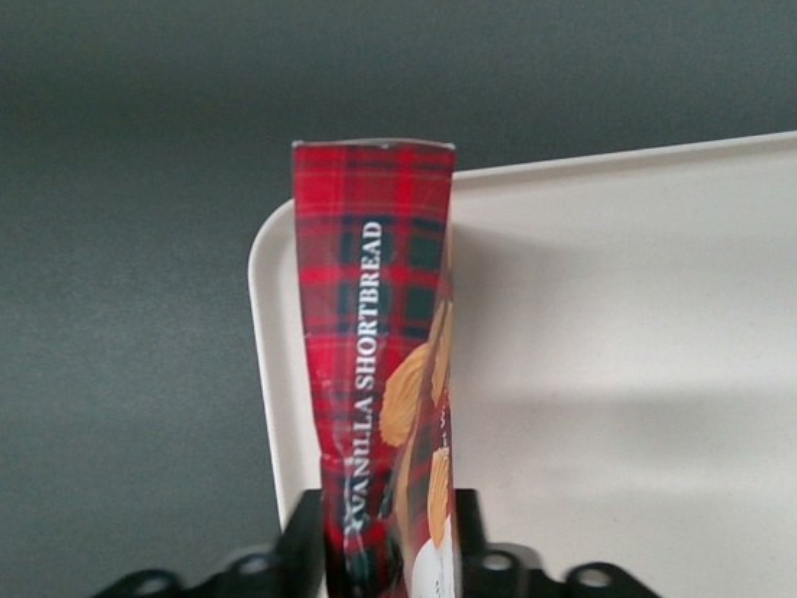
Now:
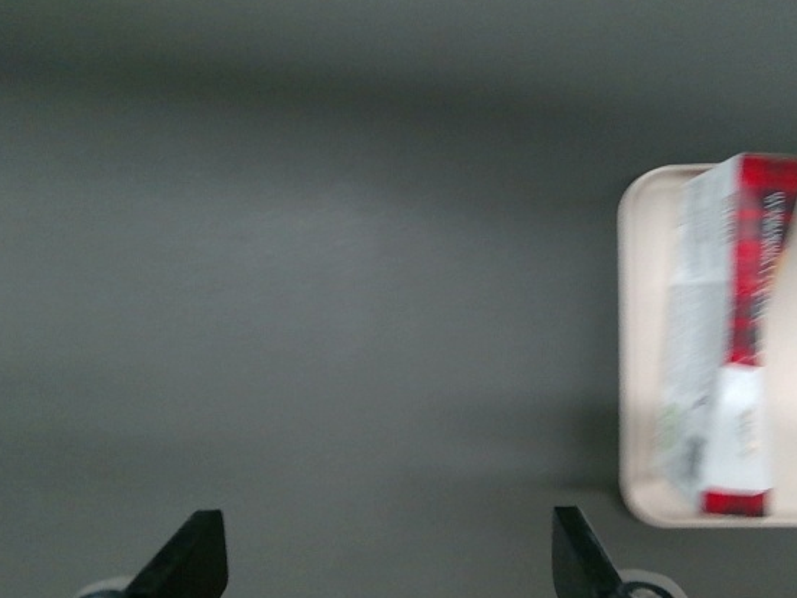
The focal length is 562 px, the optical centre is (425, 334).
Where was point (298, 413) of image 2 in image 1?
out of view
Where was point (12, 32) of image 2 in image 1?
out of view
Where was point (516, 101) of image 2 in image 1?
[63, 99]
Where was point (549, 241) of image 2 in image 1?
[145, 334]
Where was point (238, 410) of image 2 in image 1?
out of view
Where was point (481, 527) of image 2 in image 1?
out of view
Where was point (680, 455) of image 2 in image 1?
out of view
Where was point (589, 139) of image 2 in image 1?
[197, 152]
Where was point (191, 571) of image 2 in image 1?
on the gripper
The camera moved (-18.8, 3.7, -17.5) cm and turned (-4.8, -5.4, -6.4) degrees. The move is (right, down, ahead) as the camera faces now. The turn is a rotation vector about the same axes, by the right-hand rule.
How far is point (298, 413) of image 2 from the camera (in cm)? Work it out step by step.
In image 1: out of view, so can't triangulate
Estimated depth ≈ 43.9 cm
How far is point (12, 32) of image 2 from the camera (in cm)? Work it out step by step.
In image 1: out of view, so can't triangulate
Estimated depth ≈ 43.9 cm
